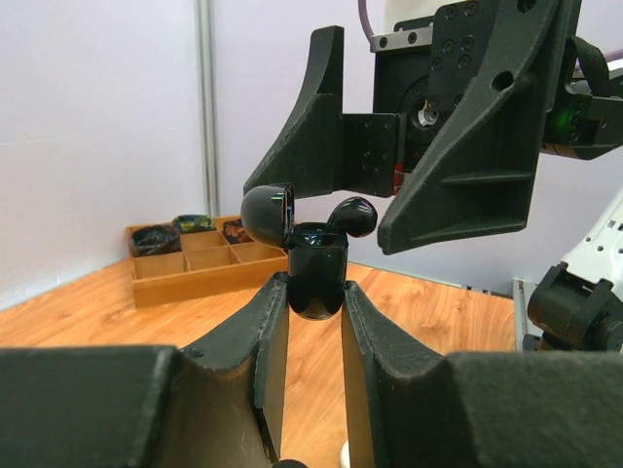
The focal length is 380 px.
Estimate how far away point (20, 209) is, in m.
0.59
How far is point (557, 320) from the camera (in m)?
0.41
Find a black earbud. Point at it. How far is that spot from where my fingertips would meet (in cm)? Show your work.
Where the fingertips would meet: at (315, 285), depth ≈ 14.9 cm
Black earbud: at (353, 218), depth ≈ 13.9 cm
Forward = object depth − fingertip depth = 13.9 − 14.9 = -1.0 cm
Right of the fingertips ≈ 1.4 cm
Down from the fingertips ≈ -2.5 cm
Distance = √(forward² + right² + down²) = √((-1.0)² + 1.4² + (-2.5)²) = 3.0 cm
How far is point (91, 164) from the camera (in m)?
0.68
